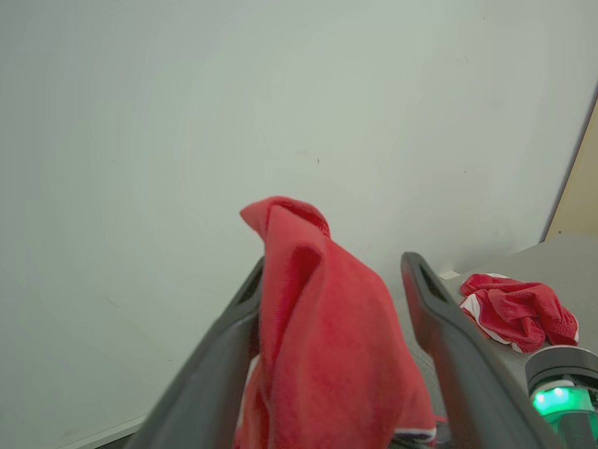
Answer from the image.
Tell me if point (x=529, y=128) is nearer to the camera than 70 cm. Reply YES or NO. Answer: NO.
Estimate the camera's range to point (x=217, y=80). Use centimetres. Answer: 52 cm.
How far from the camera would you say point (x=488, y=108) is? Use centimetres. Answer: 86 cm.
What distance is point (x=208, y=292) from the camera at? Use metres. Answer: 0.64 m.
